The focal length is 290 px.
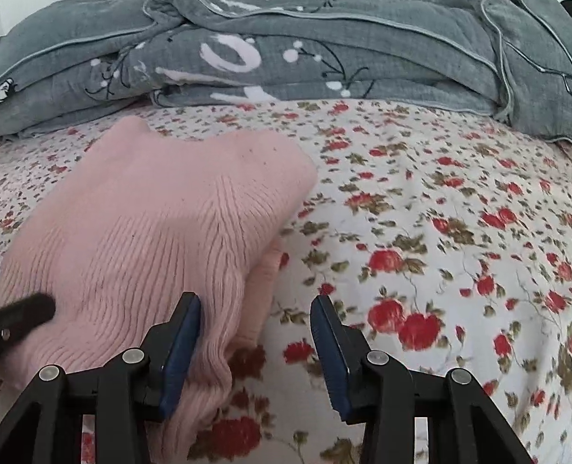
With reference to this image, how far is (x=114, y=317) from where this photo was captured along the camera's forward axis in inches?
4.51

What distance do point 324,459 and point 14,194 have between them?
45.3cm

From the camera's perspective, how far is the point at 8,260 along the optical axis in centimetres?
12.2

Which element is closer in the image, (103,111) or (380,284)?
(380,284)

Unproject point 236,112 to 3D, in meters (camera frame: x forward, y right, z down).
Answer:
(0.396, -0.069, -0.174)

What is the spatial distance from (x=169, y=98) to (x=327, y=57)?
0.27m

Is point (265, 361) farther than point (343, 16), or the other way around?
point (343, 16)

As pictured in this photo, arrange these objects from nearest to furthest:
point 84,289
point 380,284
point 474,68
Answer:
point 84,289, point 380,284, point 474,68

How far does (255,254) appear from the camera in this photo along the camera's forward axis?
0.453 ft

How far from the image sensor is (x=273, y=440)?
0.10m

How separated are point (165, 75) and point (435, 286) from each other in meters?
0.46

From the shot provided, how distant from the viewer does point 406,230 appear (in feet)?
0.62

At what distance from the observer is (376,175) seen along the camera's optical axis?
25.2 cm

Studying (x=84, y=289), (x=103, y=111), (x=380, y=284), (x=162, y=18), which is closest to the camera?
(x=84, y=289)

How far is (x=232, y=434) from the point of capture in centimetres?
10.2

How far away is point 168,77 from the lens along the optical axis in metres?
0.40

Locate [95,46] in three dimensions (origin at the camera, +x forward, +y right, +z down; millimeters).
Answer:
(364, -334, -339)

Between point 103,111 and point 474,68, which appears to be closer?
point 474,68

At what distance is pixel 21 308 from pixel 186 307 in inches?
3.84

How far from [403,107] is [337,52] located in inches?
4.88

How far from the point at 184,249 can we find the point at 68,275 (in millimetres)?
73

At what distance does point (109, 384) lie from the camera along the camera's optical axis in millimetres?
57

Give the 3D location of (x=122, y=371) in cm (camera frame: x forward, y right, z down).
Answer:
(6.3, -4.3, 3.8)
